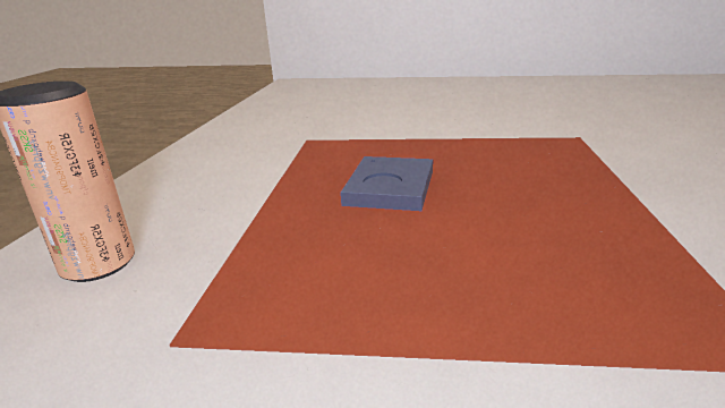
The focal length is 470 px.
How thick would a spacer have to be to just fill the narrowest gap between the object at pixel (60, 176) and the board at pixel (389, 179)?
173 mm
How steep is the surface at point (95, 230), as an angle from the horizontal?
90°
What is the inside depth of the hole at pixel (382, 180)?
3 mm
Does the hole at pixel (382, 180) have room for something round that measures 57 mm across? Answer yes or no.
no
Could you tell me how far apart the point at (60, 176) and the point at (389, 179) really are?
263 mm
